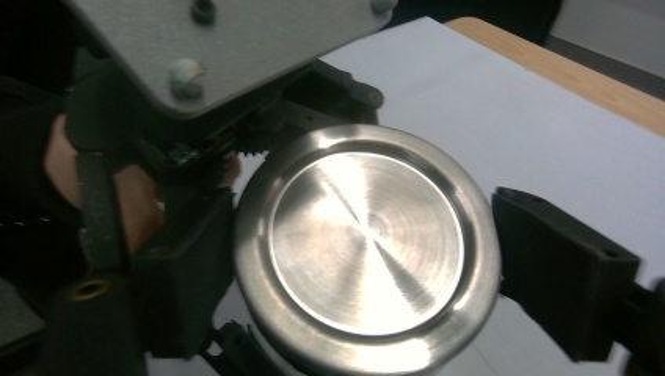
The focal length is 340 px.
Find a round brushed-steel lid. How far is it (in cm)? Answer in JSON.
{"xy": [367, 248], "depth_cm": 7.6}
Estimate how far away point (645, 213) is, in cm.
28.4
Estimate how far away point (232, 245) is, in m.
0.077
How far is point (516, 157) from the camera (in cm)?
33.8
